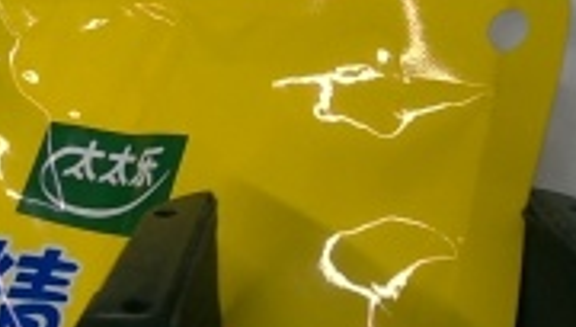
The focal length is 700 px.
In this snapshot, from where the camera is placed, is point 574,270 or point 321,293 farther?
point 321,293

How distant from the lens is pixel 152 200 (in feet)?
0.40

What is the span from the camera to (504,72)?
11.0 cm

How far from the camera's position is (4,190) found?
132 millimetres

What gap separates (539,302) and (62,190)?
86 millimetres

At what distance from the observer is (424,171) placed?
10.8 centimetres

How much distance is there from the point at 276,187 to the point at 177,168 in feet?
0.06

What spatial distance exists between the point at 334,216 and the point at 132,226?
0.123 feet

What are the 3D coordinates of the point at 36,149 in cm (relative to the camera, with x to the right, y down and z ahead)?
(-4.8, -0.3, 13.3)

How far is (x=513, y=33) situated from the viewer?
111 millimetres

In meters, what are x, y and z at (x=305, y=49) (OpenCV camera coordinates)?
(0.003, -0.019, 0.121)

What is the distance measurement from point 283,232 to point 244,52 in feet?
0.11

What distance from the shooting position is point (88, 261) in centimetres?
12.5

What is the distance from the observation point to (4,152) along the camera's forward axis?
0.440ft

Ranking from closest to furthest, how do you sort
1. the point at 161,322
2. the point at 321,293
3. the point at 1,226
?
the point at 161,322
the point at 321,293
the point at 1,226

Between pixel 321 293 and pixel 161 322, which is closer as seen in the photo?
pixel 161 322

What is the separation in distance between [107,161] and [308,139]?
3.9 centimetres

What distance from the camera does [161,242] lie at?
8.3cm

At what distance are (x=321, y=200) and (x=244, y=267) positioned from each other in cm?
1.6

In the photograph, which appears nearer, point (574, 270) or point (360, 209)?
point (574, 270)

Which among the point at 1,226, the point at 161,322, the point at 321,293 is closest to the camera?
the point at 161,322

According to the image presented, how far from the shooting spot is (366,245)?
0.11m

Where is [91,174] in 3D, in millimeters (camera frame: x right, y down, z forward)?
(-36, 2, 129)
